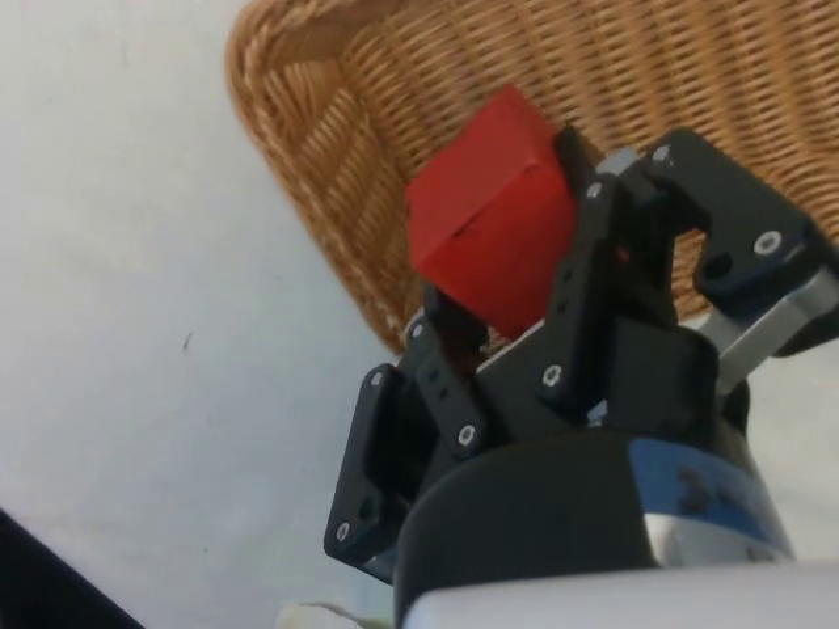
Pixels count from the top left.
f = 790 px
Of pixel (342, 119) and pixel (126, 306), pixel (126, 306) is lower.
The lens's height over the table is 34 cm.
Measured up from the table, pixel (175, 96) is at 0 cm.
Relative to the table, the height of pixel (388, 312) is 6 cm.
